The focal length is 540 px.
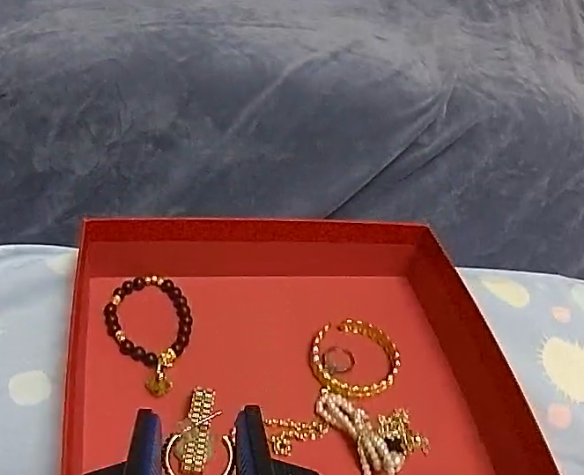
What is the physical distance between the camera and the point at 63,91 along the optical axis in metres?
0.68

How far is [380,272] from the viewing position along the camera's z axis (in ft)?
1.32

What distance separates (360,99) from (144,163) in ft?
1.07

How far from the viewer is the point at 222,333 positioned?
333 mm

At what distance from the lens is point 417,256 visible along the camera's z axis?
396mm

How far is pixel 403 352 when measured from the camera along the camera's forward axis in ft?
1.16

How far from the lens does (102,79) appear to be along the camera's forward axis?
2.271ft

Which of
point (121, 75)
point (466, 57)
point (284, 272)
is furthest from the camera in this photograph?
point (466, 57)

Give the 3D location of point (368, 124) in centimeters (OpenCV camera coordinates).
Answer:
(11.6, -16.8, 79.9)

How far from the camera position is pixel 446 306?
0.36 m

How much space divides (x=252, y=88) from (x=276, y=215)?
0.626 feet

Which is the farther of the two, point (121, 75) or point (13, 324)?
point (121, 75)

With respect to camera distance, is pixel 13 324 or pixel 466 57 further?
pixel 466 57

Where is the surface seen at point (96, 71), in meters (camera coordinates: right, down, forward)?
(-0.258, -0.232, 0.689)

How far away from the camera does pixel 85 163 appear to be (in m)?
0.73

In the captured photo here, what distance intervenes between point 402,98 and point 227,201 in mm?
309

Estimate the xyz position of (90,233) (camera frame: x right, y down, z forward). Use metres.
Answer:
(-0.125, -0.003, 0.324)

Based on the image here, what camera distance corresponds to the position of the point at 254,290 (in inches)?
14.46

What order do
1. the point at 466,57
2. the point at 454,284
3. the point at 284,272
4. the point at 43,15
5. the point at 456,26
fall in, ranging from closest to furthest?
the point at 454,284
the point at 284,272
the point at 43,15
the point at 466,57
the point at 456,26

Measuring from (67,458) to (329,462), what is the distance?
0.14 metres

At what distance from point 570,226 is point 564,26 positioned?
1.770ft

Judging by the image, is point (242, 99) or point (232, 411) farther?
point (242, 99)

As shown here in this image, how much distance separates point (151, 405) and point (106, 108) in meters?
0.53
